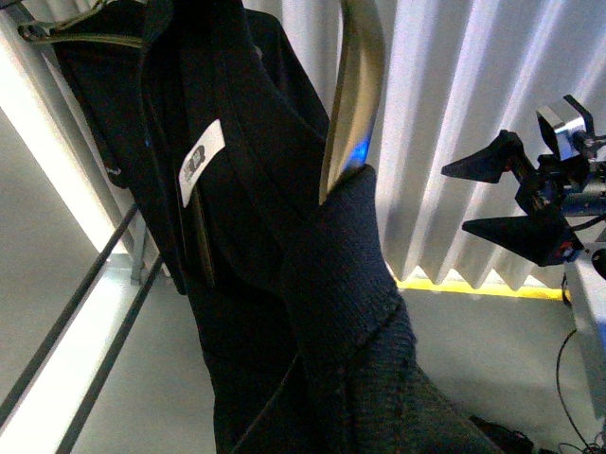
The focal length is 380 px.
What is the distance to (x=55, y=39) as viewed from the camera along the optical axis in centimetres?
63.3

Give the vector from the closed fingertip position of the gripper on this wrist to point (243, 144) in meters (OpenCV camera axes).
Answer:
(-0.030, -0.048, 0.026)

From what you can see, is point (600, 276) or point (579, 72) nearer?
point (600, 276)

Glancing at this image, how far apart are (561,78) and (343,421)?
1331 millimetres

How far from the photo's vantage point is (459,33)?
1.058 m

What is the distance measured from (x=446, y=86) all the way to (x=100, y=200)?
1.202 m

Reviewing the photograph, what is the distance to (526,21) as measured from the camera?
993 millimetres

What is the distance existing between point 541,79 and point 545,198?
0.946m

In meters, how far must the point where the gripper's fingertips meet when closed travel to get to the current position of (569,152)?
0.346

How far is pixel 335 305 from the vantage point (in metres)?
0.065

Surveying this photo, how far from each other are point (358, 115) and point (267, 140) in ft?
0.159

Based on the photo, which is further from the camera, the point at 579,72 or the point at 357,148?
the point at 579,72

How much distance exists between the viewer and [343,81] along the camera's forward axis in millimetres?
78

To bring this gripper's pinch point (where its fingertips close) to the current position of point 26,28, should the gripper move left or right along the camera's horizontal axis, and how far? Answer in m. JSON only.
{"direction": "left", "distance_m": 0.497}

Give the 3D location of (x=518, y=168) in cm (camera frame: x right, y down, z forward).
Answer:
(24.3, -7.1, 42.2)

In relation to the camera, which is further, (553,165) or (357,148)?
(553,165)

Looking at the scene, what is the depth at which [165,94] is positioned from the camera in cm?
18.2

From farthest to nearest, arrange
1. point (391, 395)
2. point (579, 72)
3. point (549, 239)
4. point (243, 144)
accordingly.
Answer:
point (579, 72), point (549, 239), point (243, 144), point (391, 395)

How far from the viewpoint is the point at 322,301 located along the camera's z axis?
0.215 feet

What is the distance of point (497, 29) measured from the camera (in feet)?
3.437

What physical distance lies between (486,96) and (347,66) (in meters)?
1.329

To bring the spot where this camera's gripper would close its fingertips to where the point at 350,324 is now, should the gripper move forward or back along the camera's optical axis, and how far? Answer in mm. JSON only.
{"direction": "back", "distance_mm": 37}

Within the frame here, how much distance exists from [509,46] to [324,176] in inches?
49.57

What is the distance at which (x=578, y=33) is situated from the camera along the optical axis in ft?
3.183

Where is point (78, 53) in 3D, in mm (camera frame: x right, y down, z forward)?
(-390, -311, 651)

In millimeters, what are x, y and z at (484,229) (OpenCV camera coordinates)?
(175, -3, 363)

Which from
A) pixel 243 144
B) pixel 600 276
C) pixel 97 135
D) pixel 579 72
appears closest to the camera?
pixel 243 144
